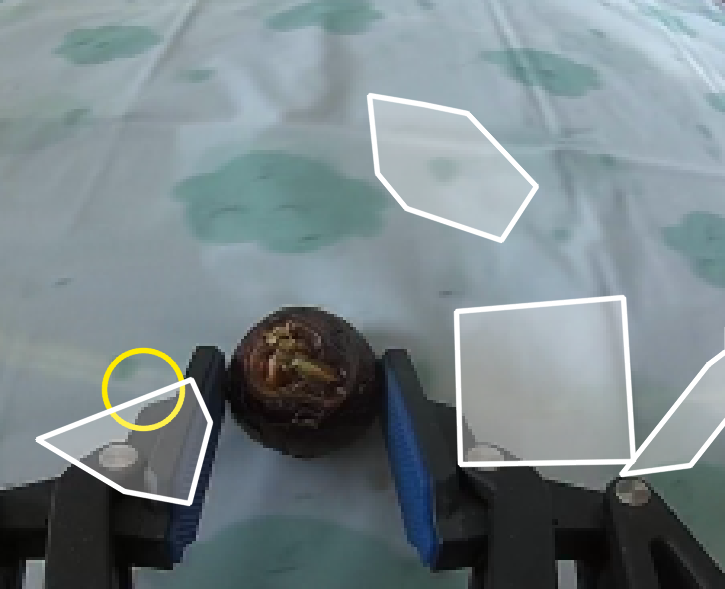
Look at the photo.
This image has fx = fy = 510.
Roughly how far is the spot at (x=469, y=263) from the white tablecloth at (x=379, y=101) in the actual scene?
8.8cm
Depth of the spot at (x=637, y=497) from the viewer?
7.3cm
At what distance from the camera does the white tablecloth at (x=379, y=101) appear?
20.3cm
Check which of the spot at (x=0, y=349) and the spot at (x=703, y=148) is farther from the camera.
the spot at (x=703, y=148)
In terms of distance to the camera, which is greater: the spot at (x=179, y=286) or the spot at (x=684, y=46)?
the spot at (x=684, y=46)
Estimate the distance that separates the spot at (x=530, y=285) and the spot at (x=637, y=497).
9.3cm
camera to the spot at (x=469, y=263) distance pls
16.0cm
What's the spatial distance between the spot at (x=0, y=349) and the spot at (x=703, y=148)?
31.7cm
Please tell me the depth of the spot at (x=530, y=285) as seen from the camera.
15.8cm
